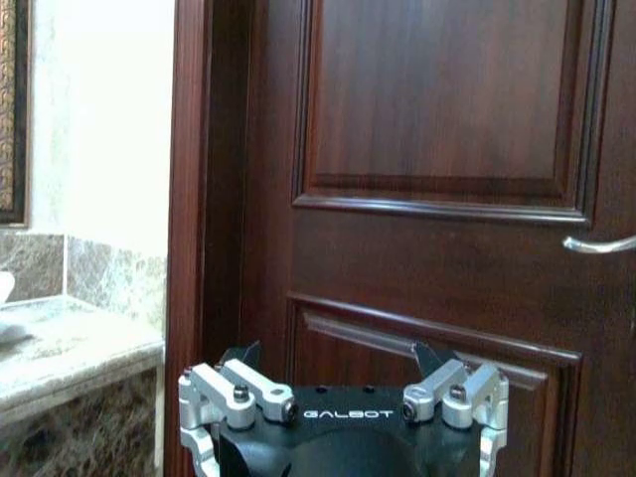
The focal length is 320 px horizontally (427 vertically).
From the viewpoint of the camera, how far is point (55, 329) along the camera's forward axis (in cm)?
60.0

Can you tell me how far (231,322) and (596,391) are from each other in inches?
23.13

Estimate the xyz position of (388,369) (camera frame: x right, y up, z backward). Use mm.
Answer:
(113, -160, -537)

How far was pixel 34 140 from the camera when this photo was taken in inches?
28.46

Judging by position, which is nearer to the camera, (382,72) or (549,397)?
(549,397)

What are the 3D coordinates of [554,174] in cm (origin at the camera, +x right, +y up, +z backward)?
(31.1, 6.7, -42.6)

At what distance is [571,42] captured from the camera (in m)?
0.415

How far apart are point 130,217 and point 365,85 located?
20.58 inches

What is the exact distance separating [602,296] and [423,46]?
0.356 meters

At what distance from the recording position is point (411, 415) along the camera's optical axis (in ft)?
0.399

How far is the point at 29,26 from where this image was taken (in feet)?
2.287

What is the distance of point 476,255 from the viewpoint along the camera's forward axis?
1.548 feet

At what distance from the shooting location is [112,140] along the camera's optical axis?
717mm

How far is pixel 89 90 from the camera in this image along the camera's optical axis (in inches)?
30.00

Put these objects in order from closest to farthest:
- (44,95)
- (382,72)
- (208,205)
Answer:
(382,72)
(208,205)
(44,95)

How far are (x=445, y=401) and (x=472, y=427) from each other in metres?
0.012

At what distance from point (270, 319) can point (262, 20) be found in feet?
1.474

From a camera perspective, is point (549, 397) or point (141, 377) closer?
point (549, 397)

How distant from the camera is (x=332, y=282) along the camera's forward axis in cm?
58.3

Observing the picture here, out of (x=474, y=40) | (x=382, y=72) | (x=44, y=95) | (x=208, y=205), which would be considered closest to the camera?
(x=474, y=40)

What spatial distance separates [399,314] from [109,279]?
23.92 inches

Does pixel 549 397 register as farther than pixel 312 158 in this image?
No

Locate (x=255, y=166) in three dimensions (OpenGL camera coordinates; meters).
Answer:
(-0.130, 0.114, -0.654)
